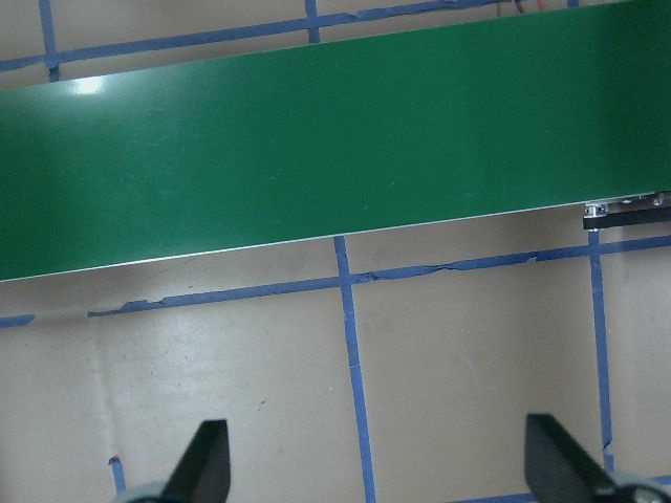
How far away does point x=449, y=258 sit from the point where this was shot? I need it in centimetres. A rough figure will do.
Around 46 centimetres
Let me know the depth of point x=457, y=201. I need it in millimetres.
Around 386 millimetres
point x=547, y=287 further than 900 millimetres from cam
No
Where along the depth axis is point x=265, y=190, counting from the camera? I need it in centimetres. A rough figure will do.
Around 39 centimetres
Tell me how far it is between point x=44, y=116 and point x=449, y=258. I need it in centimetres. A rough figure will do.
Around 37 centimetres
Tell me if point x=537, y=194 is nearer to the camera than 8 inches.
No
